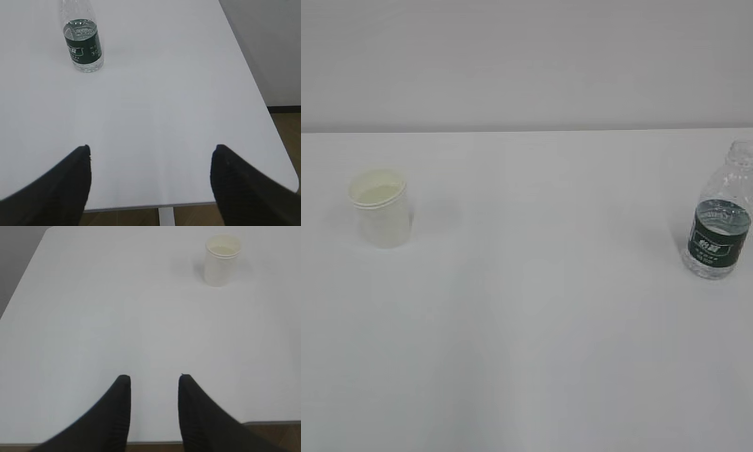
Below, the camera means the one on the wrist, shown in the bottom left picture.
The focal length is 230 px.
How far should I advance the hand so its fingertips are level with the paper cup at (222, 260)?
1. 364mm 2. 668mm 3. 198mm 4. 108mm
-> 1
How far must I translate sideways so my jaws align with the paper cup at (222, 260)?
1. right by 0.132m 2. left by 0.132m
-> 1
